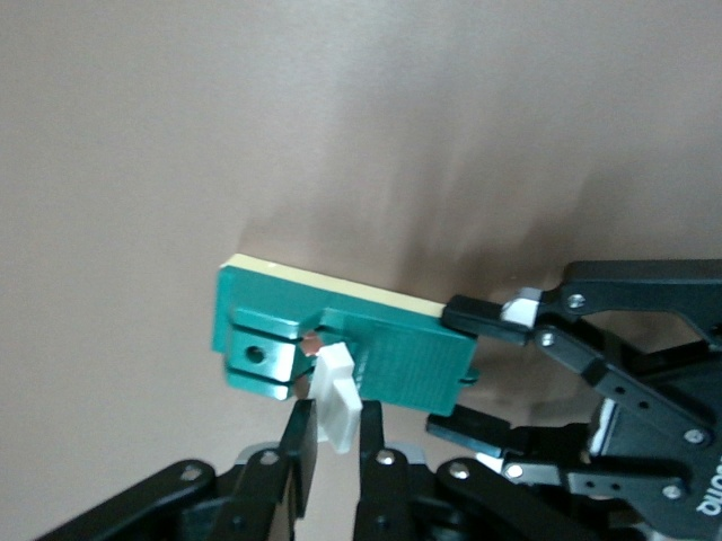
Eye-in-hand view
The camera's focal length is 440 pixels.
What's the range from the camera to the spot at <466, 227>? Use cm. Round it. 20 centimeters.
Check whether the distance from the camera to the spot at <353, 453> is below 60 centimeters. Yes.
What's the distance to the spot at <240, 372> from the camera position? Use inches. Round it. 7 inches.
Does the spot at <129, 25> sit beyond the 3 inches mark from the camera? Yes.
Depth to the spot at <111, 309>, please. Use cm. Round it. 23 centimeters.
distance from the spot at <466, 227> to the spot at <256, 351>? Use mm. 106 millimeters.
